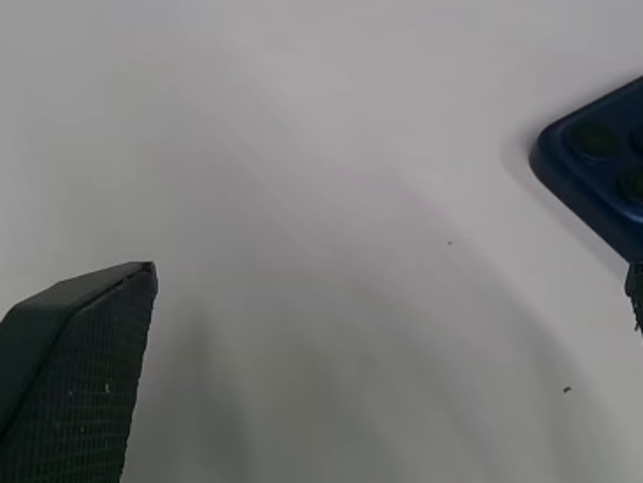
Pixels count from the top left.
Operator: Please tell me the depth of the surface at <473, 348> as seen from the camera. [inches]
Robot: approximately 5.8 in
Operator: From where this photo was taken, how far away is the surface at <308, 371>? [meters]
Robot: approximately 0.140 m
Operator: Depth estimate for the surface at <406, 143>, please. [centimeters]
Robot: approximately 17.8 cm
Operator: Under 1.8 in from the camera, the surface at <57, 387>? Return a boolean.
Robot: false
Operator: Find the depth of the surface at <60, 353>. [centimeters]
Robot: approximately 7.0 cm
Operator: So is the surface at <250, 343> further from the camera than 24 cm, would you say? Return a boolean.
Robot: false
